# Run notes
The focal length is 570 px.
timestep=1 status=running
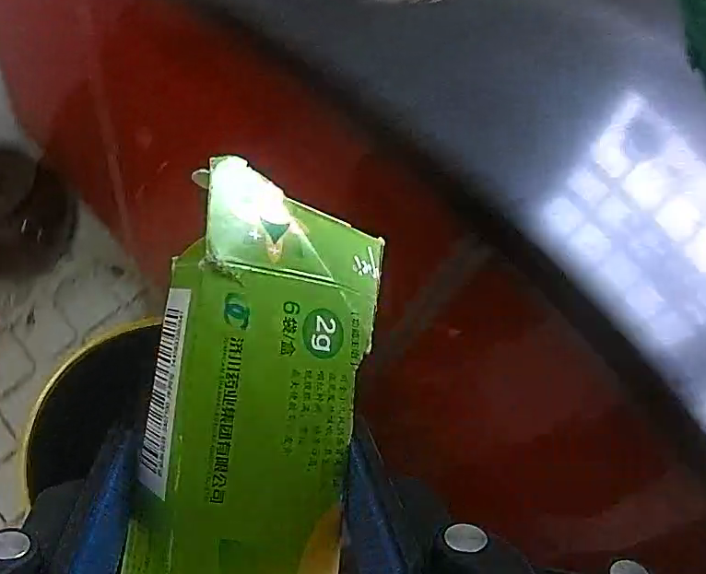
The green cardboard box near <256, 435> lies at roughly 101 millimetres from the camera.
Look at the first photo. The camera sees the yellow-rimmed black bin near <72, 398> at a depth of 417 millimetres.
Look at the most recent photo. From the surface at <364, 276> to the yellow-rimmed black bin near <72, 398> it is 389 millimetres.
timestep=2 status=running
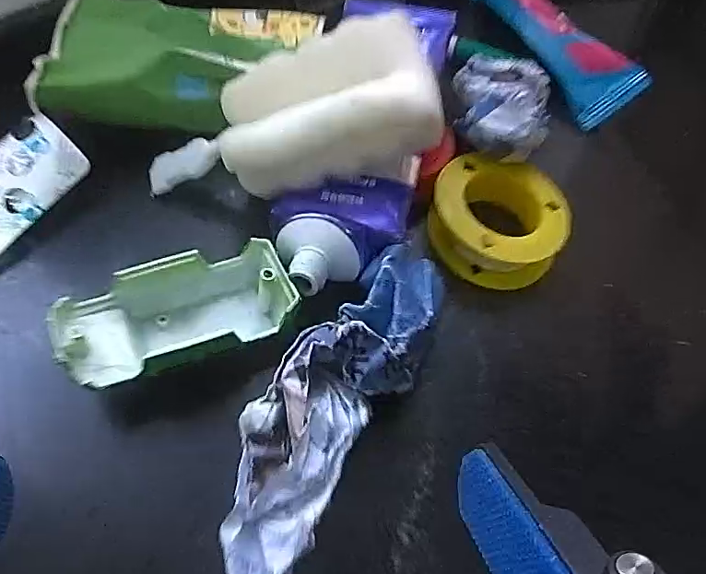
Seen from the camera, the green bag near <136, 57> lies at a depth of 216 millimetres.
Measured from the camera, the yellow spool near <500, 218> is 235 millimetres away.
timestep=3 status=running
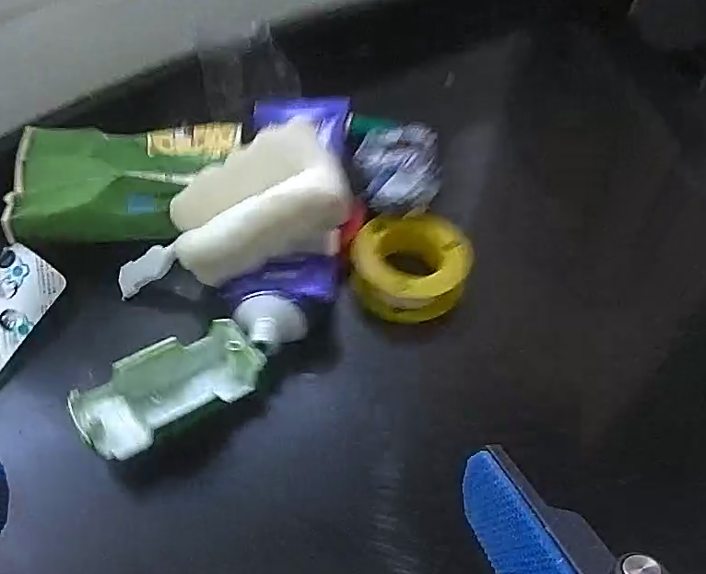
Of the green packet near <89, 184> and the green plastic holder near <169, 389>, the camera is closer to the green plastic holder.
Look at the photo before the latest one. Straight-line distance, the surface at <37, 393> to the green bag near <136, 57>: 146 millimetres.
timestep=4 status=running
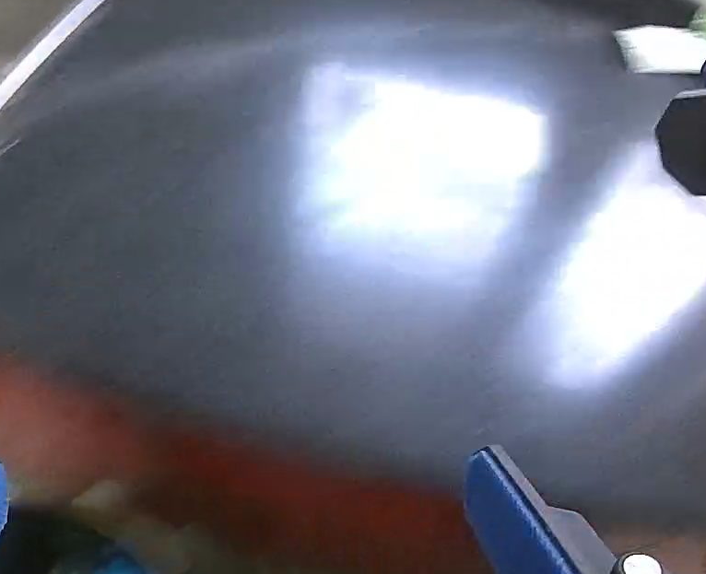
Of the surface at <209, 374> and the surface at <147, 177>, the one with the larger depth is the surface at <147, 177>.
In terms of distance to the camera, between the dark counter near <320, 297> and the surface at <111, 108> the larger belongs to the surface at <111, 108>.
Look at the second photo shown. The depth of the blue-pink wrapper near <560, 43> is 276 millimetres.
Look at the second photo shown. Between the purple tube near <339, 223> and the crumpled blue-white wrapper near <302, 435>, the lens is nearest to the crumpled blue-white wrapper.
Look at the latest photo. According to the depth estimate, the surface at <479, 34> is 390 millimetres from the camera.
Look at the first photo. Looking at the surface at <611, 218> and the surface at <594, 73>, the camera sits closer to the surface at <611, 218>.
